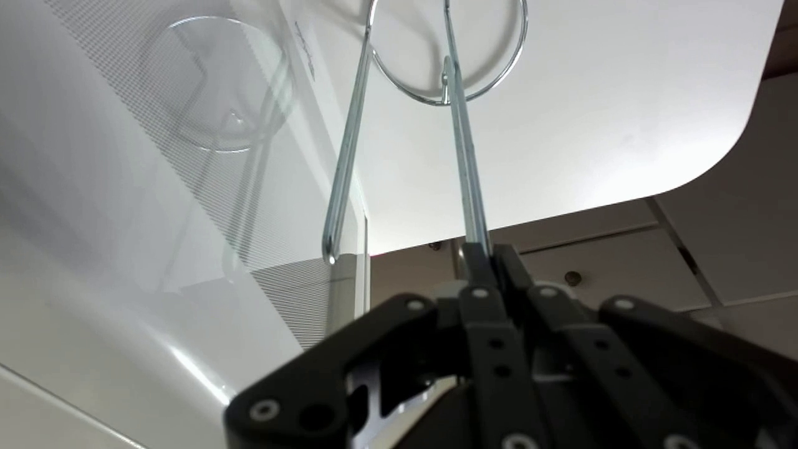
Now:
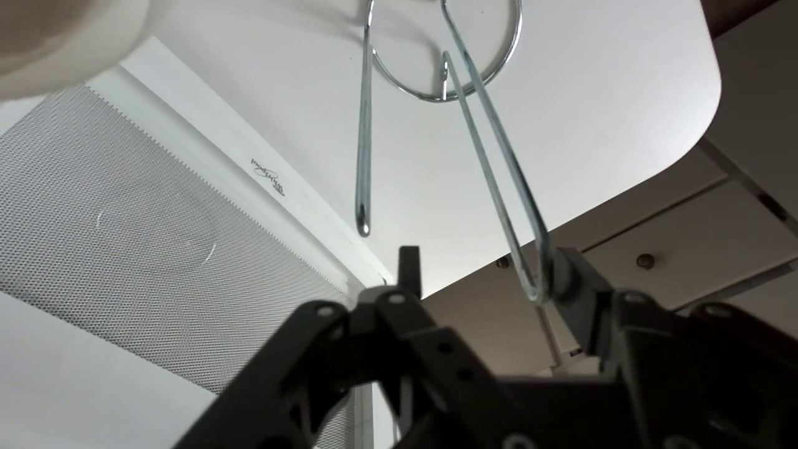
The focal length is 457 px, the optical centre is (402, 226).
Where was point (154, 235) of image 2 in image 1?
[192, 52]
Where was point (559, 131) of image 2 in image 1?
[596, 122]
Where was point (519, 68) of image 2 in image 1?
[595, 41]
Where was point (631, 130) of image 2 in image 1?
[655, 145]
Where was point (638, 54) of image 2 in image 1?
[699, 71]
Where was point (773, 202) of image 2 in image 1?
[690, 257]
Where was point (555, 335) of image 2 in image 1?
hidden
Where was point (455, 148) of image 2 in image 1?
[496, 101]
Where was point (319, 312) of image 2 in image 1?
on the gripper
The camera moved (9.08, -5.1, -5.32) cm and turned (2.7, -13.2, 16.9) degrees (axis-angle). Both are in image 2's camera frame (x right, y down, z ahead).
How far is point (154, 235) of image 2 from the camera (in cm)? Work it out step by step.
In image 1: (192, 52)
Lens distortion: small
Without the rotation = (192, 52) rotated by (-2.7, 13.2, -16.9) degrees = (276, 136)
Disparity in x = 276 - 154 = 122 px
Pixels from centre = 276 - 402 = -126 px
Depth = (focal length · move right - pixels from centre · move ahead) / disparity = (457 · 9.08 - (-126) · (-5.32)) / 122 = (4149.56 - 670.32) / 122 = 3479.24 / 122 = 28.5 cm
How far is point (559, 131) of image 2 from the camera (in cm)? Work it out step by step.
In image 1: (596, 122)
Lens distortion: small
Without the rotation = (596, 122) rotated by (-2.7, 13.2, -16.9) degrees = (688, 58)
Disparity in x = 688 - 559 = 129 px
Pixels from centre = 688 - 402 = 286 px
Depth = (focal length · move right - pixels from centre · move ahead) / disparity = (457 · 9.08 - 286 · (-5.32)) / 129 = (4149.56 - (-1521.52)) / 129 = 5671.08 / 129 = 44.0 cm
